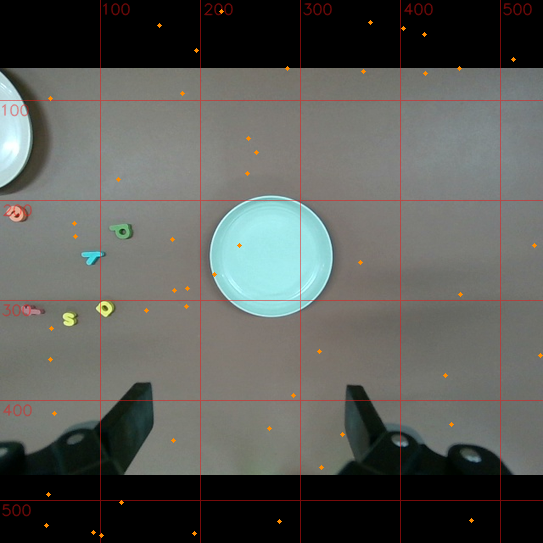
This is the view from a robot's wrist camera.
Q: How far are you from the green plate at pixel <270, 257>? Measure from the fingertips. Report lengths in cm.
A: 39.7
